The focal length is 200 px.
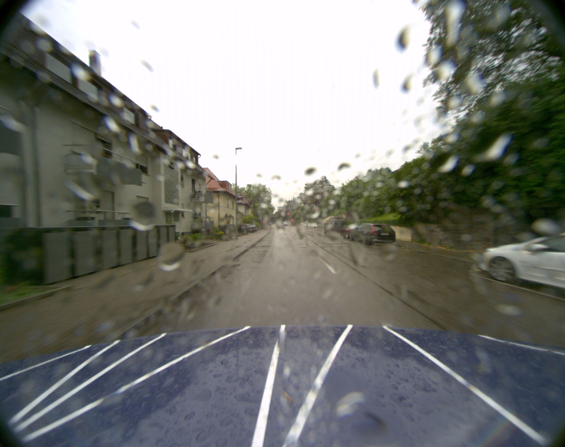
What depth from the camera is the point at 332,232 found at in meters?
23.1

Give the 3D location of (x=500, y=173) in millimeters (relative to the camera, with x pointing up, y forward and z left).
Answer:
(2437, 9221, -10071)

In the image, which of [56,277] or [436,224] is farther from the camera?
[436,224]

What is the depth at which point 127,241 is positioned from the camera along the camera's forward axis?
7033 millimetres

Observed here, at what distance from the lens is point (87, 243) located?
562 centimetres

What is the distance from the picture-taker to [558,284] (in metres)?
3.92

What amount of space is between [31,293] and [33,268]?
545 mm

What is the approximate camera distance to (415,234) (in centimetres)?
1403

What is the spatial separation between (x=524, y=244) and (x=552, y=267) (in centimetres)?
989

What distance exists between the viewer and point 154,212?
1406cm

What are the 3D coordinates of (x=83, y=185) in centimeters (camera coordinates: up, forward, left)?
(189, 929, 939)

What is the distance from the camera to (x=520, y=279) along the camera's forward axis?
454 centimetres

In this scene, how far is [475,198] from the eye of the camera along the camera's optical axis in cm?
994

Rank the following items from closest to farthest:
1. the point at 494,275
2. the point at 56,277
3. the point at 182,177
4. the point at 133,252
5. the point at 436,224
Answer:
the point at 56,277, the point at 494,275, the point at 133,252, the point at 436,224, the point at 182,177

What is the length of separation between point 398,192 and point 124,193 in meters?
17.6

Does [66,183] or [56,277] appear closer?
[56,277]

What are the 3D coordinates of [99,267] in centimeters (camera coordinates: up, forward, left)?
(-126, 601, 557)

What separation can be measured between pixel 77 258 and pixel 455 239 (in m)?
16.8

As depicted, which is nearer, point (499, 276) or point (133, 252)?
point (499, 276)

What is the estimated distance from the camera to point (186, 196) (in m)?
18.8

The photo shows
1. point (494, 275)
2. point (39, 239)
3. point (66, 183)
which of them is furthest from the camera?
point (66, 183)

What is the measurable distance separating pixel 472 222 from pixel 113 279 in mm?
16850

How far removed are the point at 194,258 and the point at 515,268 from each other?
10.7 m
